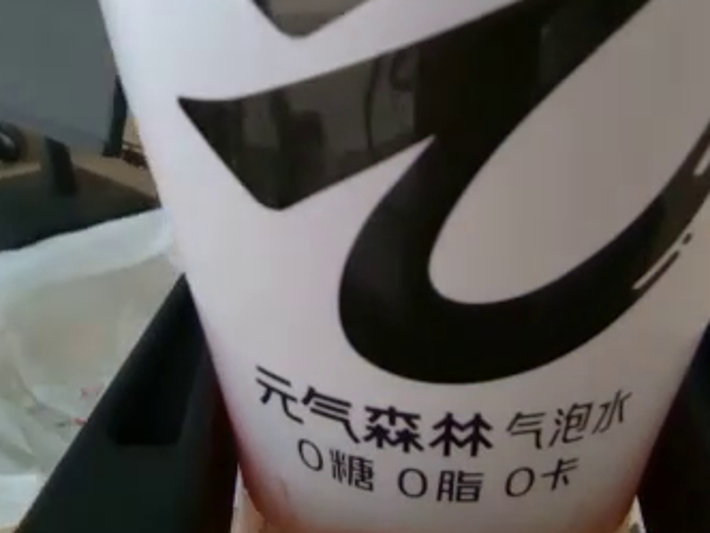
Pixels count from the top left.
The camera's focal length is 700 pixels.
Operator: What's the distance to the spot at pixel (39, 326) from the camera position? A rough figure will do. Say it as you would aloud.
Robot: fifty-one centimetres
Operator: How much distance separates the camera from the spot at pixel (696, 292)? A rough figure will do. Say it as you would aloud.
Robot: seven centimetres
Operator: Depth reading at the spot at pixel (407, 504)? A rough figure will do. Say it as you would aloud.
Robot: eight centimetres
Operator: Please report the distance between the lens and the spot at pixel (520, 386). A rough figure will do. Say it as you would aloud.
Robot: seven centimetres
Operator: Find the distance between the spot at pixel (189, 442) and the camera. A rough figure will do. Say it as you would aloud.
Robot: eight centimetres
Operator: Can you tell how far the spot at pixel (150, 527) is from the camera? A rough figure will do. Say it as you would aloud.
Robot: seven centimetres
Operator: Measure how far the spot at pixel (520, 386) and the spot at pixel (189, 442) are from each other. A rough figure will do. Say it as you would aloud.
Robot: four centimetres
